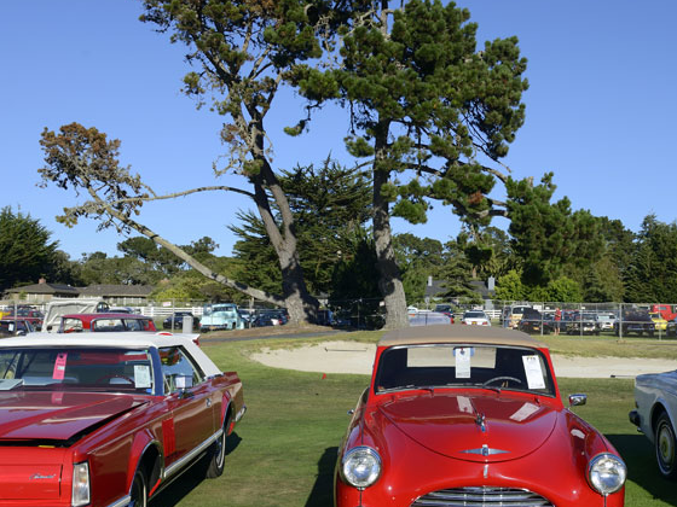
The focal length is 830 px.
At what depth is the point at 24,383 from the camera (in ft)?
22.7

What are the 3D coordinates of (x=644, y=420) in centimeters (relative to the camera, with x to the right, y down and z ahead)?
(325, 178, 848)

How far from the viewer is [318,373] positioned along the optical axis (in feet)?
72.8

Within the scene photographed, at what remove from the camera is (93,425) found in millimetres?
5433

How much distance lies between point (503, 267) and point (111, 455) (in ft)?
161

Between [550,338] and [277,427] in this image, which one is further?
[550,338]

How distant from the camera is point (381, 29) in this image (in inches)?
1519

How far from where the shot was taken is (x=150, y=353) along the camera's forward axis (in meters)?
7.04

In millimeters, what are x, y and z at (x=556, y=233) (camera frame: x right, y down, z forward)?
(9483, -871, 35102)

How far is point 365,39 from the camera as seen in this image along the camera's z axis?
36286 millimetres

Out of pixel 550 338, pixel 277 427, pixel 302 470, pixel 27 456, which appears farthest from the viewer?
pixel 550 338

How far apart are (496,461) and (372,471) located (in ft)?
2.28

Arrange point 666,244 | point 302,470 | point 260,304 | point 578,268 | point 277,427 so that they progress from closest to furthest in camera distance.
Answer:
point 302,470
point 277,427
point 578,268
point 666,244
point 260,304

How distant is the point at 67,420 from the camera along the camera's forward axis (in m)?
5.53

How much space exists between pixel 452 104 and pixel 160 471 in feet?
103

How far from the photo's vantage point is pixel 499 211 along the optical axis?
37230 mm

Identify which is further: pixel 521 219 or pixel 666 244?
pixel 666 244

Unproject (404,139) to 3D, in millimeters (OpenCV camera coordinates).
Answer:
(2912, -5008, 36075)

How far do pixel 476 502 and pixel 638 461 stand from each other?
5.18 m

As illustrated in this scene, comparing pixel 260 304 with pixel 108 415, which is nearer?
pixel 108 415

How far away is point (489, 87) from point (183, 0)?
1602 centimetres

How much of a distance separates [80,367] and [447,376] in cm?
304

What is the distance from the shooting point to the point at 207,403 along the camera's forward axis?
7.68 metres
